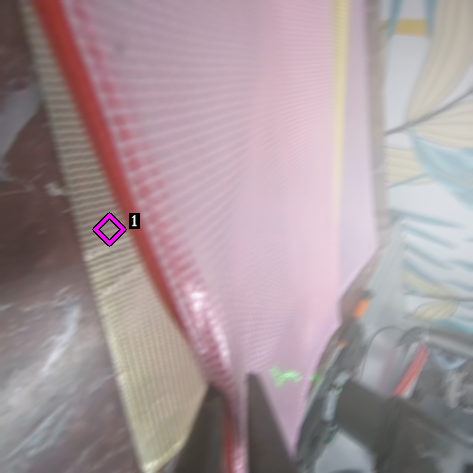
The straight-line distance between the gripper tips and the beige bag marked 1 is 0.083 meters.
